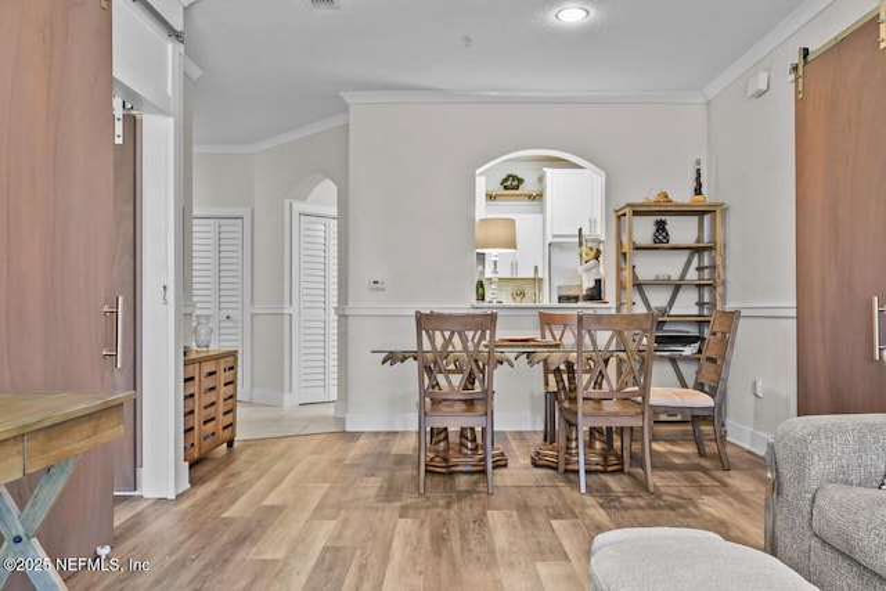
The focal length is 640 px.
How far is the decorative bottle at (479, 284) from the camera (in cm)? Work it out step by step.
Edges: (480, 266), (480, 302)
True span: about 30.3 cm
Span in pixels = 302 - 266 = 36 px
Depth = focal length * true span / span in pixels = 640 * 30.3 / 36 = 538.7 cm
